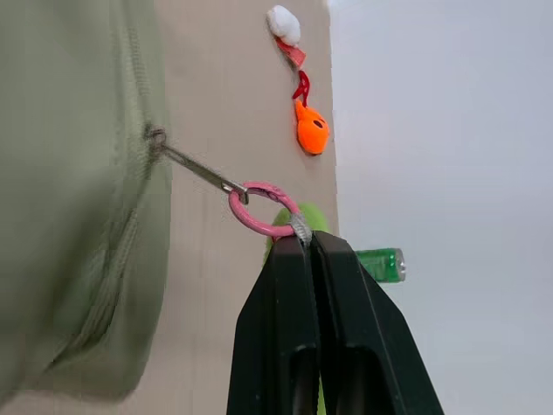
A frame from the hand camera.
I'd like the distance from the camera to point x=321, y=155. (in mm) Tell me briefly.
Maybe 698 millimeters.
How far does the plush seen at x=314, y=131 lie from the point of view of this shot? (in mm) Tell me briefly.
Looks like 608 millimeters.
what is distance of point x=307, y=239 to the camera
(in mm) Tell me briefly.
Approximately 88 millimeters.
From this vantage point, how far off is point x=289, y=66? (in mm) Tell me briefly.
Its depth is about 624 millimeters.
